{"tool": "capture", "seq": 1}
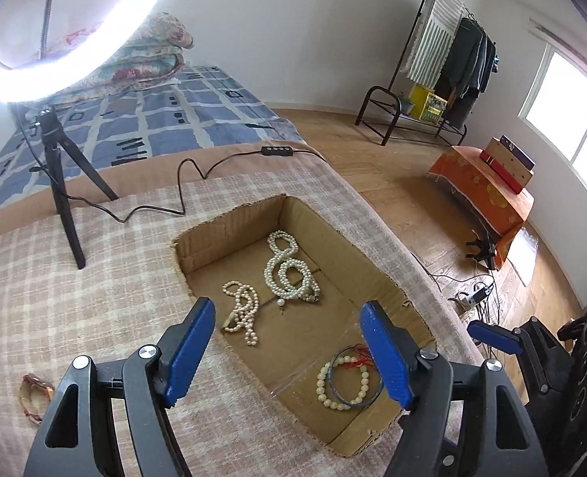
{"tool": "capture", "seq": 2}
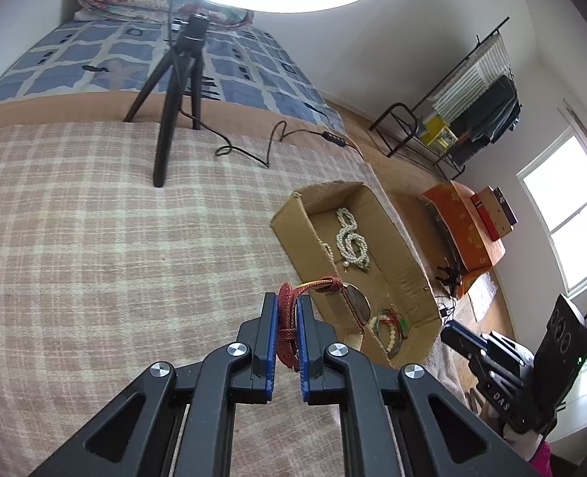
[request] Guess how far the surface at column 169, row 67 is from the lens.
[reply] Its depth is about 21.5 centimetres.
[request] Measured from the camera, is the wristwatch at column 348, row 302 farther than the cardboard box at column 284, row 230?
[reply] No
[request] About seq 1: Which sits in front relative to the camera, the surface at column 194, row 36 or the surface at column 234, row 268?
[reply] The surface at column 234, row 268 sits closer.
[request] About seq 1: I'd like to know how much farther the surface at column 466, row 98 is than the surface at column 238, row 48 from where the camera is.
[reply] 41.9 centimetres, approximately.
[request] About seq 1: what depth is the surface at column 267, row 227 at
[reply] Depth: 32.9 centimetres.
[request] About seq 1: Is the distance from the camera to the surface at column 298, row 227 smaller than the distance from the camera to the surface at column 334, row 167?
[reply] Yes
